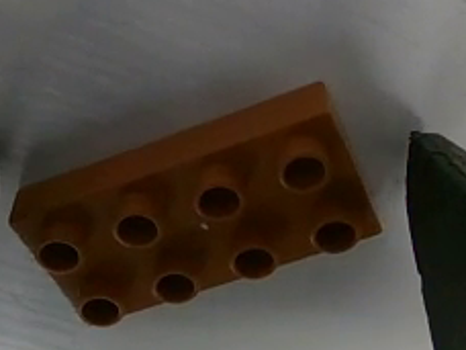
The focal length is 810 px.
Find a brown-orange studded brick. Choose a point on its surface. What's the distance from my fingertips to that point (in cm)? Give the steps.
Where the fingertips would meet: at (196, 149), depth ≈ 14.9 cm
Brown-orange studded brick: at (238, 195), depth ≈ 14.0 cm
Forward = object depth - fingertip depth = 14.0 - 14.9 = -0.9 cm
Right of the fingertips ≈ 0.7 cm
Down from the fingertips ≈ 0.7 cm
Total distance = √(forward² + right² + down²) = √((-0.9)² + 0.7² + 0.7²) = 1.3 cm
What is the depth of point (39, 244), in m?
0.147
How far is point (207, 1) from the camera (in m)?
0.135
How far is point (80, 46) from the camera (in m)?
0.139
